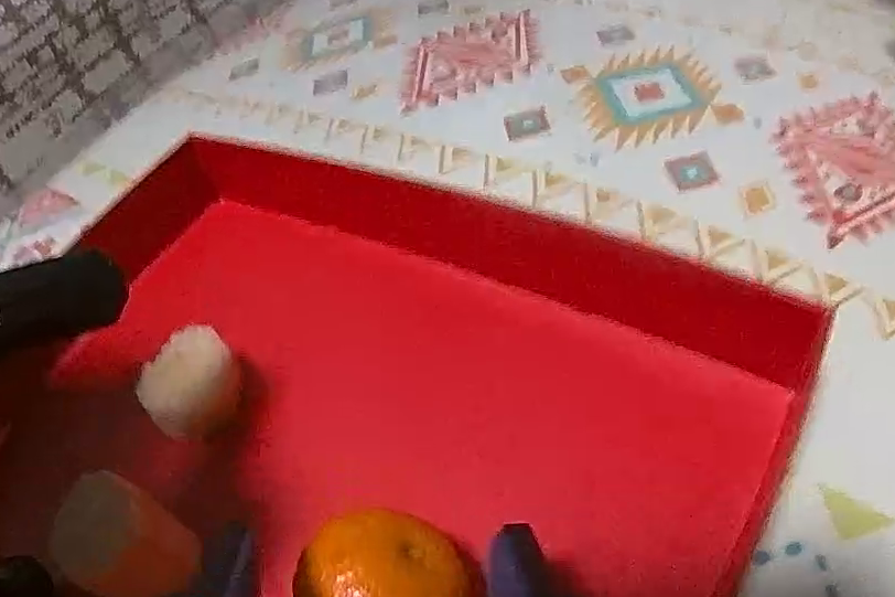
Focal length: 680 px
[request] Which way would a fan aimed from the orange near [384, 593] at the tan fruit near [191, 381] push the air, left or right as seen by the camera? Answer in JSON.
[reply] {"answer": "left"}
[request] Which side of the tan fruit near [191, 381] is the inner side, facing the orange near [384, 593], in the image, right or left? Answer in JSON.
[reply] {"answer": "right"}
[request] To push the red tray near [602, 441] off the farther of the photo's left and right edges, which side of it do I poke, left or right? Answer in JSON.
[reply] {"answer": "right"}
